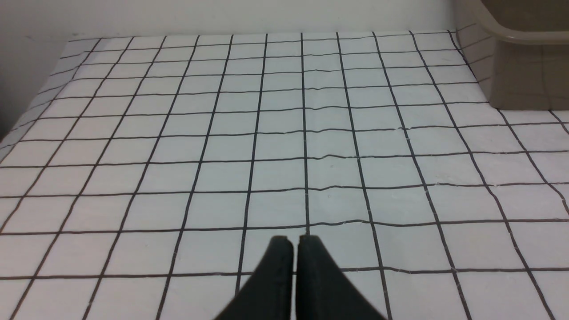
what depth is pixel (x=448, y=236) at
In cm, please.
29.4 centimeters.
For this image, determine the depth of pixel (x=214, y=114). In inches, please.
16.9 inches.
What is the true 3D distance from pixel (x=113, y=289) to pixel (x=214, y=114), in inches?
8.3 inches.
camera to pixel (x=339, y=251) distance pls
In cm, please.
28.9 centimeters.
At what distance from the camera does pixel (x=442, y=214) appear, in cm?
31.0 centimeters.
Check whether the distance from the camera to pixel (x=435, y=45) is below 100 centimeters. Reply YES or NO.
YES.
